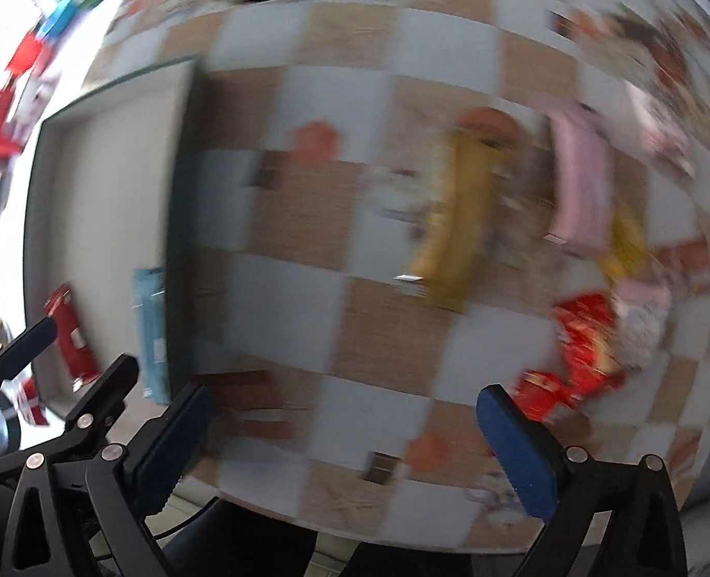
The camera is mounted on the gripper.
Q1. Do you see a yellow packet anywhere? Yes or no?
A1. Yes

Q2. What's the z-distance of the spot at pixel (372, 225) from the camera? Use inches.
A2. ~6.6 in

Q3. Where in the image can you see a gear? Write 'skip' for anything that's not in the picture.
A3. skip

Q4. distance from camera to the spot at pixel (438, 34)? Use inches.
A4. ~5.8 in

